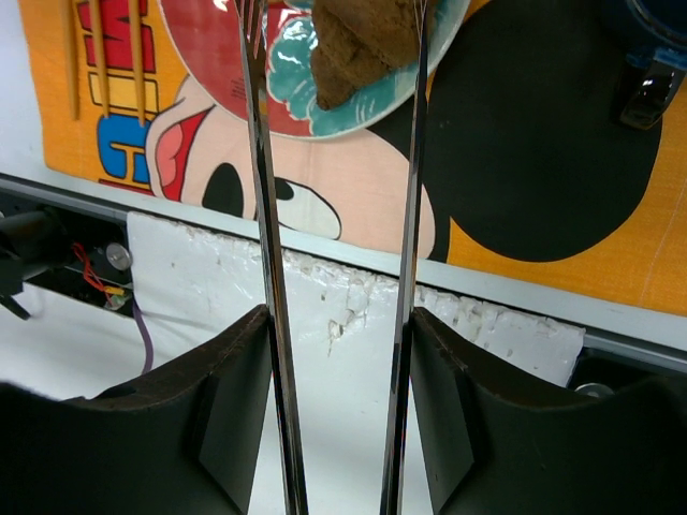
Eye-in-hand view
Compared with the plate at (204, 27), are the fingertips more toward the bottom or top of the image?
bottom
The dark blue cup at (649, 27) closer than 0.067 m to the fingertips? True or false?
false
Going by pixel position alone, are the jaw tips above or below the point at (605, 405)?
above
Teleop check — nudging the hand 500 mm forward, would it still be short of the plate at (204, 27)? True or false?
false
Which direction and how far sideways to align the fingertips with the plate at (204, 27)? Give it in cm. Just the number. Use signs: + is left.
+9.7
